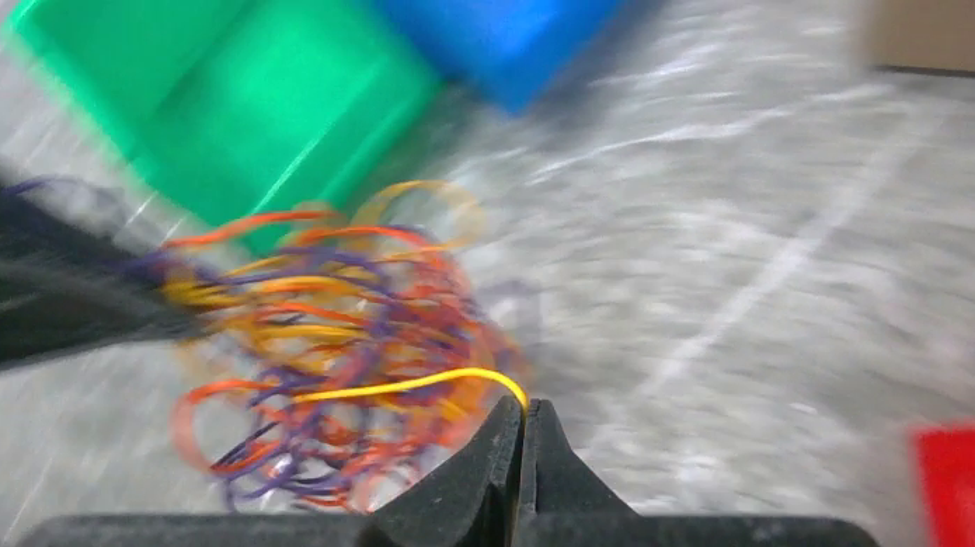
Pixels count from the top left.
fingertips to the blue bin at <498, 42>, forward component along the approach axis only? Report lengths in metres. 0.165 m
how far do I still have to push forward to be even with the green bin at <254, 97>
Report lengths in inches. 9.7 in
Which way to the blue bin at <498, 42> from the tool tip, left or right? left
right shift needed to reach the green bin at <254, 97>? no
